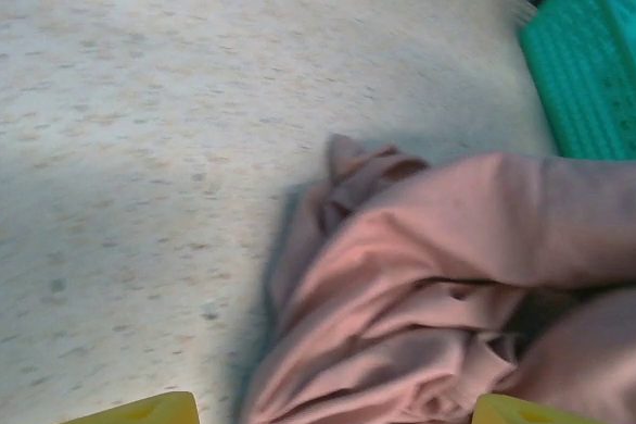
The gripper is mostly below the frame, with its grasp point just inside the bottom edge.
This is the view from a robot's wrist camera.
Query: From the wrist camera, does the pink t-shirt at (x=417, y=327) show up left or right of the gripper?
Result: right
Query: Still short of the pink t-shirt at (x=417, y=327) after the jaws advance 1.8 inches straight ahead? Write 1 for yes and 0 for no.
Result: 1
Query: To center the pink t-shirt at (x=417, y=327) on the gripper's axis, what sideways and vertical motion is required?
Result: 1.6 inches to the right; 2.0 inches down
